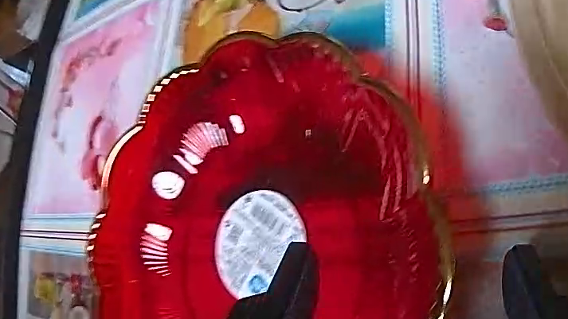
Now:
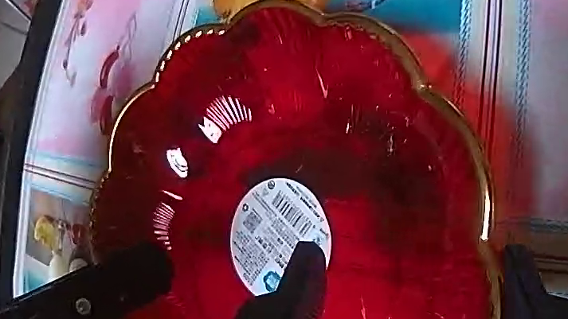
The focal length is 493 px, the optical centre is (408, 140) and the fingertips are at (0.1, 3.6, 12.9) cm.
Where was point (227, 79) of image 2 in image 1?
[202, 111]
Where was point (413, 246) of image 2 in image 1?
[377, 230]
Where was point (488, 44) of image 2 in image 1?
[410, 51]
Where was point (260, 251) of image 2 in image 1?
[244, 259]
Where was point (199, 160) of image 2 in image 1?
[182, 189]
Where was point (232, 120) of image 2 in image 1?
[209, 147]
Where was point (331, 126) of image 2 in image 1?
[293, 140]
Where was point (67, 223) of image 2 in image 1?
[65, 276]
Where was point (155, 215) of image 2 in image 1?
[145, 244]
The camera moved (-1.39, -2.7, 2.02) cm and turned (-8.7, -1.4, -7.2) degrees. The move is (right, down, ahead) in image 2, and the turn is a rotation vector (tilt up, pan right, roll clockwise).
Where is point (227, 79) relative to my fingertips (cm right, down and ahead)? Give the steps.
Match in image 1: (202, 111)
Lens distortion: large, but it has little effect on this depth
Corrected for the turn = (202, 111) rotated by (8.7, 1.4, 7.2) degrees = (221, 10)
Disparity in y = 10 − 79 = -69 px
Pixels from centre = 10 − 140 = -130 px
Depth = (focal length × move down − pixels from centre × move ahead) / disparity = (493 × (-2.7) − (-130) × 2.02) / (-69) = (-1331.1 − (-262.6)) / (-69) = -1068.5 / (-69) = 15.5 cm
Right of the camera ≈ -6.0 cm
Down from the camera ≈ -2.0 cm
From the fingertips = (right, down, depth) − fingertips = (-6.0, -2.0, 15.5) − (0.1, 3.6, 12.9) = (-6.1, -5.6, 2.6) cm
Between the fingers? no
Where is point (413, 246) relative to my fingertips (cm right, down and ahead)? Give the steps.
Match in image 1: (377, 230)
Lens distortion: small
Corrected for the turn = (377, 230) rotated by (8.7, 1.4, 7.2) degrees = (383, 151)
Disparity in y = 151 − 246 = -95 px
Pixels from centre = 151 − 140 = 11 px
Depth = (focal length × move down − pixels from centre × move ahead) / disparity = (493 × (-2.7) − 11 × 2.02) / (-95) = (-1331.1 − 22.22) / (-95) = -1353.32 / (-95) = 14.2 cm
Right of the camera = (x − centre x) × depth / focal length = (413 − 408) × 14.2 / 493 = 0.1 cm
Down from the camera = (y − centre y) × depth / focal length = (246 − 140) × 14.2 / 493 = 3.1 cm
From the fingertips = (right, down, depth) − fingertips = (0.1, 3.1, 14.2) − (0.1, 3.6, 12.9) = (0.0, -0.5, 1.3) cm
Between the fingers? maybe
